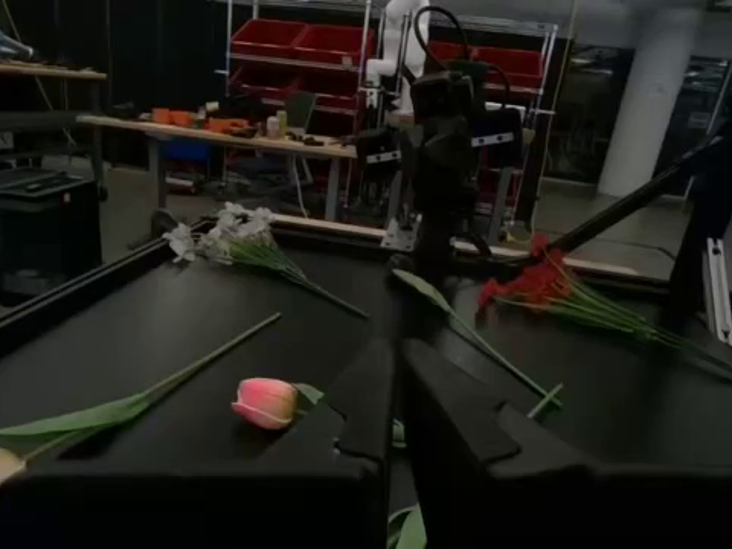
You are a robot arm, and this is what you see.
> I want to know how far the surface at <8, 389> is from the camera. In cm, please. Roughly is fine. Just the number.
37
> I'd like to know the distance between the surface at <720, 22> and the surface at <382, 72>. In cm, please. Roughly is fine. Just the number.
422
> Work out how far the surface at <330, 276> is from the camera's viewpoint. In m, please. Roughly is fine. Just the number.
0.67
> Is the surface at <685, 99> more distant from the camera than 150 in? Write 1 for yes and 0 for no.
1
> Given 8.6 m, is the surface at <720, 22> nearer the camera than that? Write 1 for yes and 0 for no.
1
